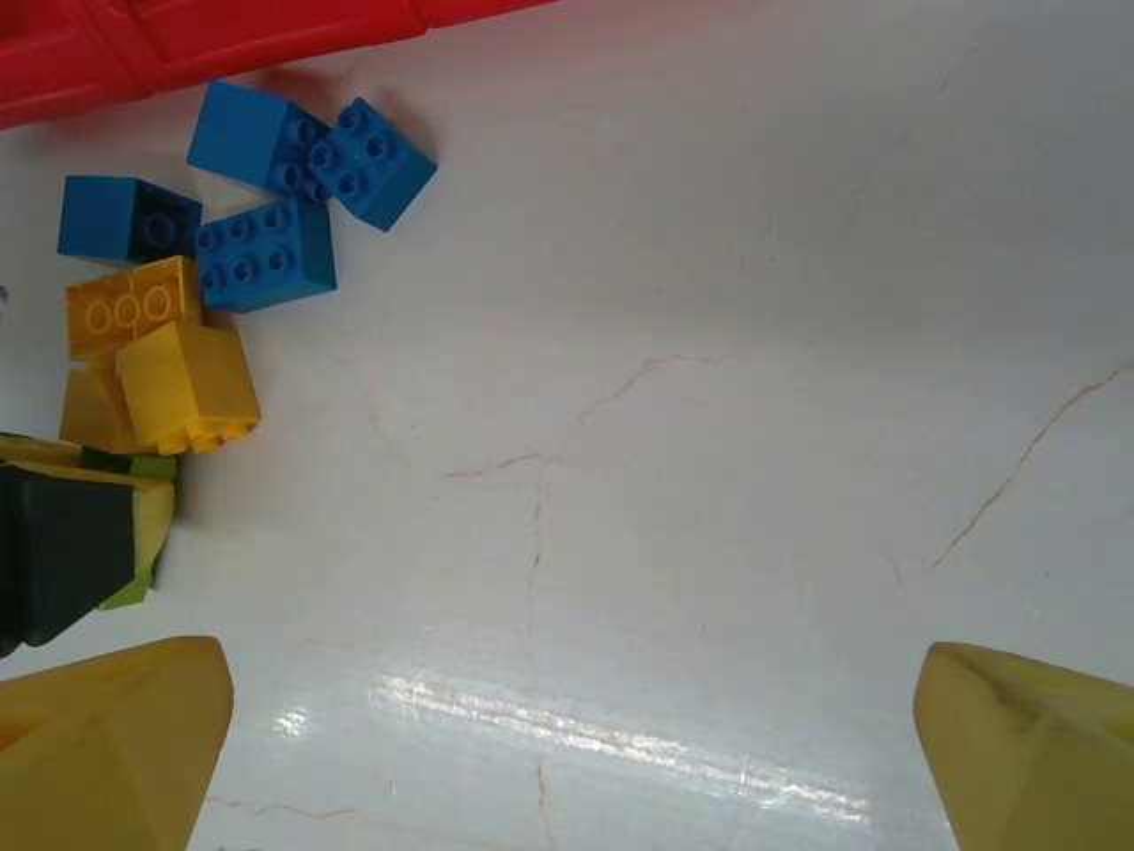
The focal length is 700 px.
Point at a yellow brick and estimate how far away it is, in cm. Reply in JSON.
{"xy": [186, 382], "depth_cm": 25.2}
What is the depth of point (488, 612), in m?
0.245
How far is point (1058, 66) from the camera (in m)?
0.193
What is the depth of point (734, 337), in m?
0.219
